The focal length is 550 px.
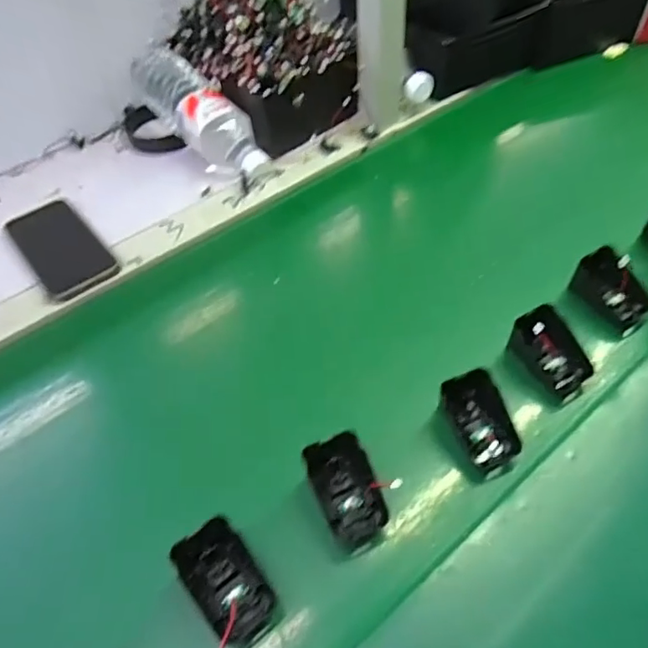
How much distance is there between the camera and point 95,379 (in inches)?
24.19

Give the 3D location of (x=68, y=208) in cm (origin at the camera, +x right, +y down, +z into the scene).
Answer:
(-30.2, -13.6, 64.7)

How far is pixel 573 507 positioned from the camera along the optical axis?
388mm

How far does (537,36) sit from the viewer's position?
0.747 m

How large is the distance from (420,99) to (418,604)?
1.953ft

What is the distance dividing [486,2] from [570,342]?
447 mm

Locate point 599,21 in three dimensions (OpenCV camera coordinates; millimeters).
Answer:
(393, -431, 779)

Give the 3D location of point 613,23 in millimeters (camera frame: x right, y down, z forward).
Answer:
(417, -434, 789)

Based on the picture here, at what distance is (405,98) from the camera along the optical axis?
714 millimetres

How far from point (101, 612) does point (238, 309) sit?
454mm

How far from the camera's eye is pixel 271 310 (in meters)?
0.781

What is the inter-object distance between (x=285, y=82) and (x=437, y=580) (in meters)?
0.529

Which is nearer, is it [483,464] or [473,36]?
[483,464]

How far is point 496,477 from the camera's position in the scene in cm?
41.0

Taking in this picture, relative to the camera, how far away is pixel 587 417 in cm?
42.7

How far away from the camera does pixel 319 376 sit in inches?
32.53

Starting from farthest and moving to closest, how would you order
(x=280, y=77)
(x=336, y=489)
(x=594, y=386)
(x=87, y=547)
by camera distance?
(x=87, y=547) → (x=280, y=77) → (x=594, y=386) → (x=336, y=489)

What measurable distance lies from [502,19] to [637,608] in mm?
665

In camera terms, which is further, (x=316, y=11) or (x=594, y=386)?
(x=316, y=11)

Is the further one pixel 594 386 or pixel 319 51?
pixel 319 51

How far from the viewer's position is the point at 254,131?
0.657 meters

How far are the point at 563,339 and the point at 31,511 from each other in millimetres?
616

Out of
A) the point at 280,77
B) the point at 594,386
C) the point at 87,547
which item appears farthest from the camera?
the point at 87,547
